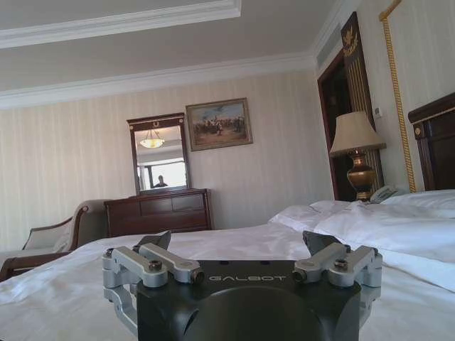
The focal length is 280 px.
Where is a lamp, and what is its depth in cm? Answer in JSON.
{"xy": [356, 136], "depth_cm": 215.4}
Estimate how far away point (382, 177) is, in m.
2.330
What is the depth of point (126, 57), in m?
3.153
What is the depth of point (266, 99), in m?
3.595
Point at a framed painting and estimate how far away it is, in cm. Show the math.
Pixel: (218, 124)
Opposite edges: (188, 128), (249, 120)
Apparent span = √((249 - 188)² + (128 - 120)²) = 62 px
Physical span ≈ 78.4 cm
Depth = focal length · physical span / apparent span = 280 · 78.4 / 62 = 354.1 cm
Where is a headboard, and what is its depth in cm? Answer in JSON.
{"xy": [434, 120], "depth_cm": 162.7}
